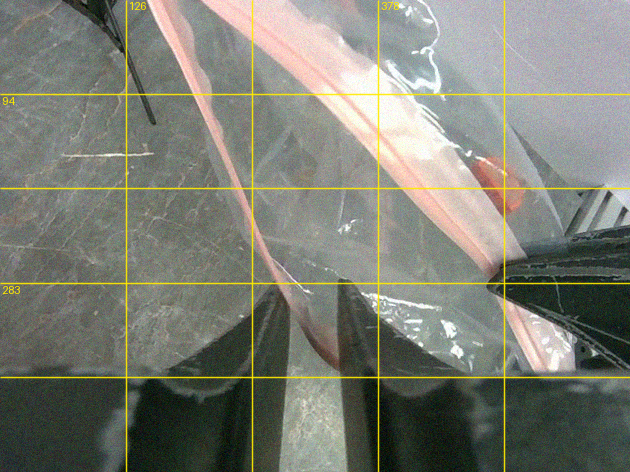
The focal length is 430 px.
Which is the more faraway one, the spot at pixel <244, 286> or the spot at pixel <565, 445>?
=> spot at pixel <244, 286>
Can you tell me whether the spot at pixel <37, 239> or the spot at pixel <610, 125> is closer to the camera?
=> spot at pixel <37, 239>
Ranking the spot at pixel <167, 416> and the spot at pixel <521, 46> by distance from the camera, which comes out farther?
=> spot at pixel <521, 46>
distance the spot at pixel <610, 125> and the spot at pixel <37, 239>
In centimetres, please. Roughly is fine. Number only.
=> 59
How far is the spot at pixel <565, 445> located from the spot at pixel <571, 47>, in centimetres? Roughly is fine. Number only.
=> 55
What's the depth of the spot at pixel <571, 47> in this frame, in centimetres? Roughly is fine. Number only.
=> 46
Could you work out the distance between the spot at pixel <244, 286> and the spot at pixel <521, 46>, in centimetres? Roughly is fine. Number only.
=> 42
